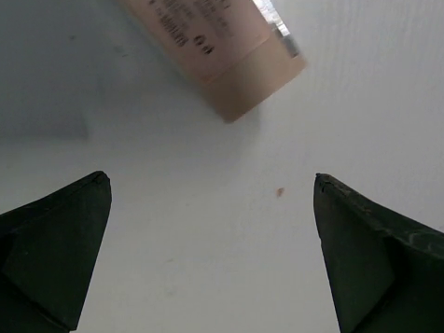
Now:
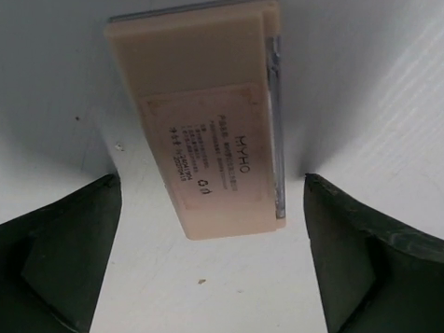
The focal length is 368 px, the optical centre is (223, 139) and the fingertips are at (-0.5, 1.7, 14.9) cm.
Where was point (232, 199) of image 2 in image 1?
[236, 48]
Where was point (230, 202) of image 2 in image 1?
[237, 54]
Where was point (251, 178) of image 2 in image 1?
[237, 12]
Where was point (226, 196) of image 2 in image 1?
[228, 47]
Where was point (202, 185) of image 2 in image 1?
[200, 43]
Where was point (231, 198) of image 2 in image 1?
[234, 47]
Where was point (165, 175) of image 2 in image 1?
[164, 48]
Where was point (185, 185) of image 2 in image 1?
[186, 51]
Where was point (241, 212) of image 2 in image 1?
[253, 61]
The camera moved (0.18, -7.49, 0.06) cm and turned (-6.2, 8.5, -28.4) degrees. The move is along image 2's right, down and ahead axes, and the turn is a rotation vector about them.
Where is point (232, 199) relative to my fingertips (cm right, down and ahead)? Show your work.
Match in image 1: (236, 48)
Lens distortion: small
With the camera's turn undone = (236, 48) rotated by (6.2, -8.5, 28.4) degrees = (236, 11)
Disparity in y = 11 - 199 = -188 px
Pixels from centre = 11 - 139 = -128 px
Depth = (focal length * move down - pixels from centre * move ahead) / disparity = (368 * (-7.49) - (-128) * 0.06) / (-188) = (-2756.32 - (-7.68)) / (-188) = -2748.64 / (-188) = 14.6 cm
Right of the camera = (x - centre x) * depth / focal length = (232 - 223) * 14.6 / 368 = 0.4 cm
Down from the camera = (y - centre y) * depth / focal length = (199 - 139) * 14.6 / 368 = 2.4 cm
From the fingertips = (right, down, depth) - fingertips = (0.4, 2.4, 14.6) - (-0.5, 1.7, 14.9) = (0.9, 0.7, -0.3) cm
If I closed now, would that point be between the fingertips? yes
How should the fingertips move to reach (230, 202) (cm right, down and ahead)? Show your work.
Match in image 1: (237, 54)
Lens distortion: small
With the camera's turn undone = (237, 54) rotated by (6.2, -8.5, 28.4) degrees = (234, 17)
Disparity in y = 17 - 202 = -185 px
Pixels from centre = 17 - 139 = -122 px
Depth = (focal length * move down - pixels from centre * move ahead) / disparity = (368 * (-7.49) - (-122) * 0.06) / (-185) = (-2756.32 - (-7.32)) / (-185) = -2749 / (-185) = 14.9 cm
Right of the camera = (x - centre x) * depth / focal length = (230 - 223) * 14.9 / 368 = 0.3 cm
Down from the camera = (y - centre y) * depth / focal length = (202 - 139) * 14.9 / 368 = 2.6 cm
From the fingertips = (right, down, depth) - fingertips = (0.3, 2.6, 14.9) - (-0.5, 1.7, 14.9) = (0.8, 0.9, 0.0) cm
If I closed now, would that point be between the fingertips? yes
